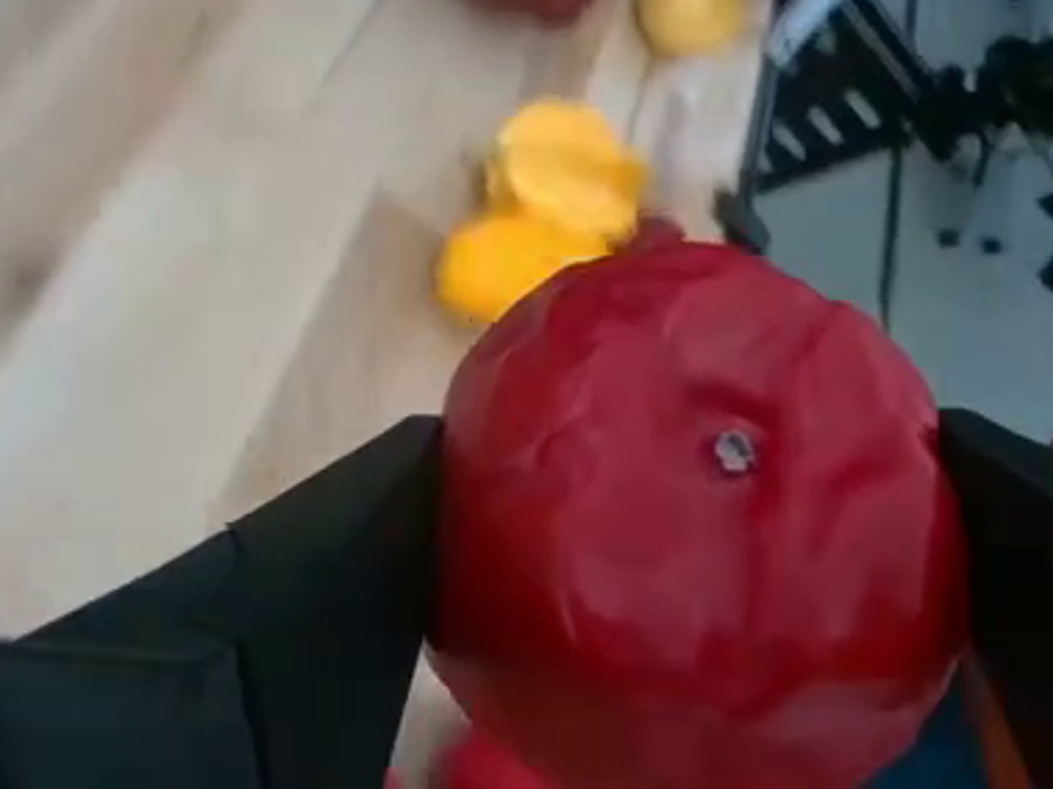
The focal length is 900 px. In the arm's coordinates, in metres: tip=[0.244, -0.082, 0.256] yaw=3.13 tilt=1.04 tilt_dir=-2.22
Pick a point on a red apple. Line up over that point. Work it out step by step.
Red apple: pixel (695, 515)
Where the gripper would land: (695, 454)
Offset right in the image ≈ -0.018 m
Offset up in the image ≈ -0.012 m
Image right, in the arm's axes = (cos(yaw), sin(yaw)) = (cos(3.13), sin(3.13)) = (-1.000, 0.012)
Image up, in the arm's axes = (-sin(yaw), cos(yaw)) = (-0.012, -1.000)
Move = offset right × image right + offset up × image up = -0.018 × (-1.000, 0.012) + (-0.012) × (-0.012, -1.000) = (0.018, 0.012) m
Target = tip + move = (0.244, -0.082) + (0.018, 0.012) = (0.262, -0.070) m
Length of the move = √(0.018² + 0.012²) = 0.022 m
Lined up already (within 0.02 m)? 0.022 ≥ 0.02, so no
